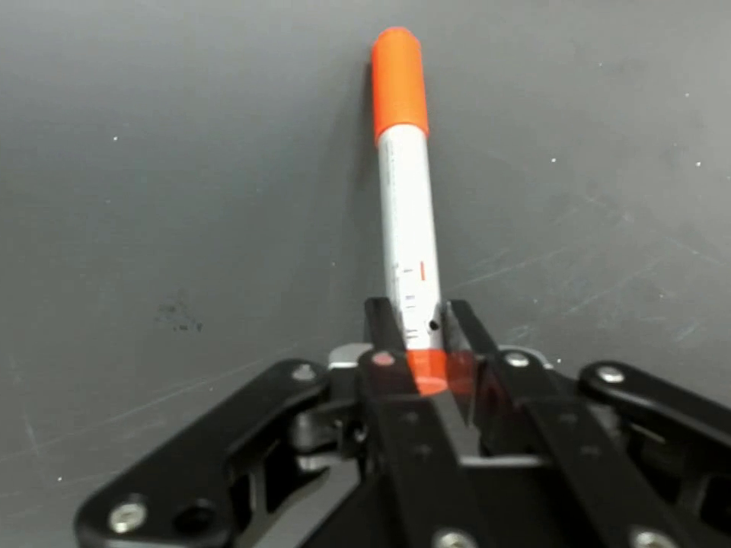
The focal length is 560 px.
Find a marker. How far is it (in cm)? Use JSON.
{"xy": [397, 55], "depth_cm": 20.8}
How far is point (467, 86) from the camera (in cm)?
23.1
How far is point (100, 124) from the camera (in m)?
0.22
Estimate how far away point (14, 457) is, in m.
0.24
